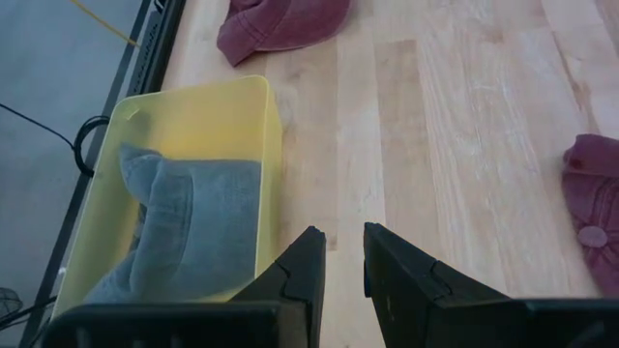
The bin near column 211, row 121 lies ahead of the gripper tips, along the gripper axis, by 269 mm.
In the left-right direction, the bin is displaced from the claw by 129 mm left.
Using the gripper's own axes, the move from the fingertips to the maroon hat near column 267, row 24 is 66 mm left, 101 mm up and 330 mm forward.
